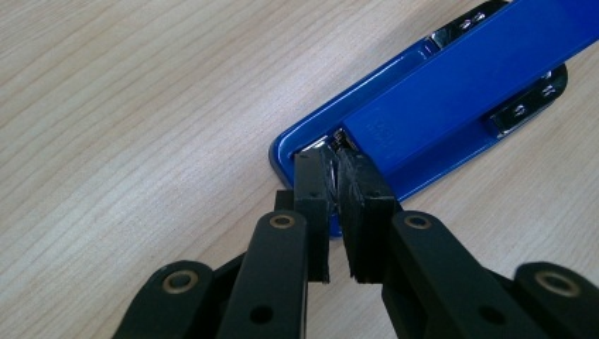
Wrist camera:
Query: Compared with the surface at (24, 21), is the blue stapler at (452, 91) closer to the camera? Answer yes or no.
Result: Yes.
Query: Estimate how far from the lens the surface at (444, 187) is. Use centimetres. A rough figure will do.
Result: About 13 centimetres.
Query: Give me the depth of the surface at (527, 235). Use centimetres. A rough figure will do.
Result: About 13 centimetres.
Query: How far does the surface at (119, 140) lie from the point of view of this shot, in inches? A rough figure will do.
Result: About 5 inches.
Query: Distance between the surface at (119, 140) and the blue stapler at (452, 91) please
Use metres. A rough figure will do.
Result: About 0.14 metres.
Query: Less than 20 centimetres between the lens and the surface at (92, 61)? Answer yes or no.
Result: Yes.
